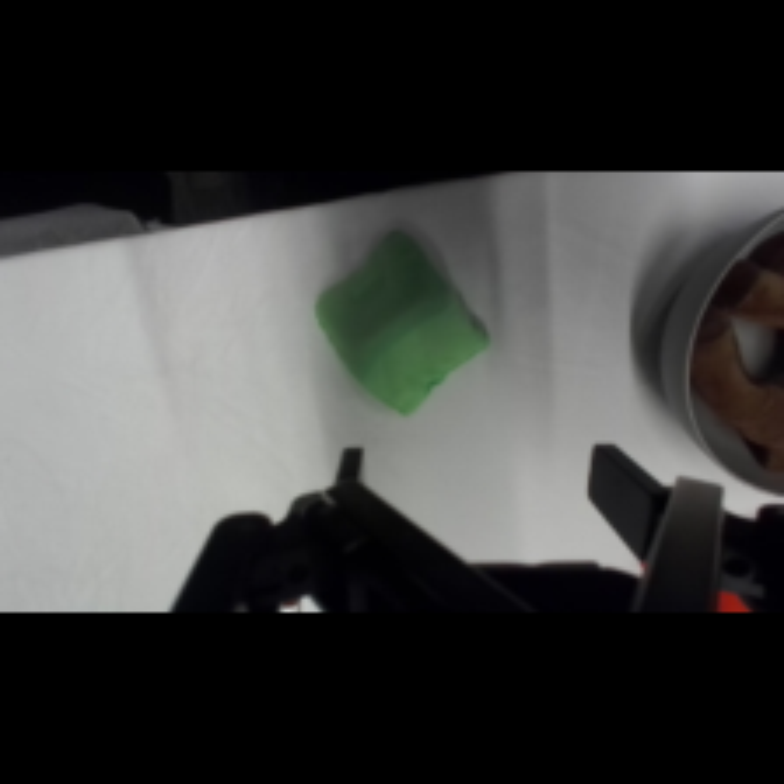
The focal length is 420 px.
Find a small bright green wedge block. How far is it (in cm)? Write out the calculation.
Pixel: (400, 323)
Endpoints: (355, 273), (443, 377)
Span in pixels = sqrt((443 - 355)^2 + (377 - 273)^2) = 136 px
Real span: about 9.0 cm
Distance from the camera = focal length * real span / span in pixels = 420 * 9.0 / 136 = 27.8 cm
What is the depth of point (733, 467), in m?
0.26
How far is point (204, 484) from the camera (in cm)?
31.1
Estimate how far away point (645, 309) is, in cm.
28.5
